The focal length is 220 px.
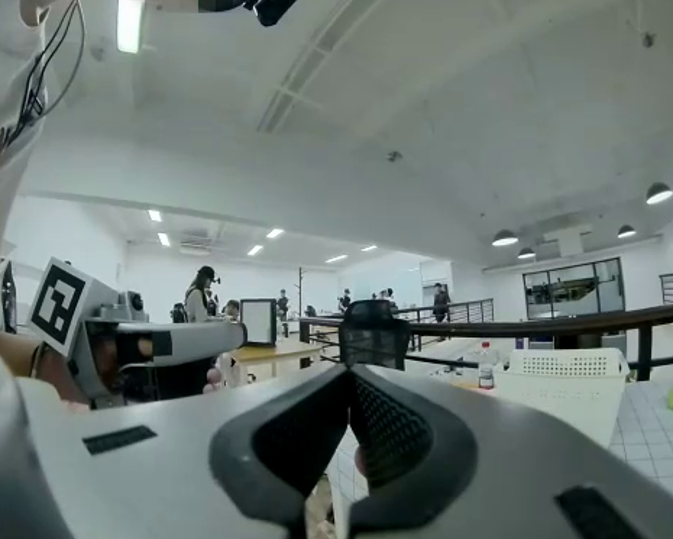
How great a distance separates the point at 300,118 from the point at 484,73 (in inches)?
90.77

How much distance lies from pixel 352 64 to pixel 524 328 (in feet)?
8.798

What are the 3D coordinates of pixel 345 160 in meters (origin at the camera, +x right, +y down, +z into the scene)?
(0.120, -1.716, 3.167)

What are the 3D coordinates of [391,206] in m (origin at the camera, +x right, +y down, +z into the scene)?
(0.976, -1.125, 3.688)

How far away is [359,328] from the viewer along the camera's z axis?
1387 mm

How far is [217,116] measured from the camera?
2.178m

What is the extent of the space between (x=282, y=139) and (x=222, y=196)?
1.166 meters

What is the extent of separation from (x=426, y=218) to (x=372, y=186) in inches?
60.20

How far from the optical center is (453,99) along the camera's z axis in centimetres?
198.7

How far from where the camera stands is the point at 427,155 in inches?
121.32

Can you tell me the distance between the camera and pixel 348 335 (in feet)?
4.657

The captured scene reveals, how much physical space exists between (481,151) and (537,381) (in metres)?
3.707

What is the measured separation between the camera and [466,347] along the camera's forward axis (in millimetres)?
4658

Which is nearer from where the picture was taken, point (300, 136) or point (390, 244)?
point (300, 136)

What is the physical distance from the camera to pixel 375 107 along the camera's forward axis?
2291mm

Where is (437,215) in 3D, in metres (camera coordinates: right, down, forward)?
(2.245, -1.202, 4.421)

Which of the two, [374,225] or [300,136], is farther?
[374,225]

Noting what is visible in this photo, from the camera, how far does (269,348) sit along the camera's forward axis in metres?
1.949

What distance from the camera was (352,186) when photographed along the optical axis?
127.81 inches

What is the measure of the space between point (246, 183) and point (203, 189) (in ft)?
1.655

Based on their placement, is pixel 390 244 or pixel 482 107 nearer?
pixel 482 107
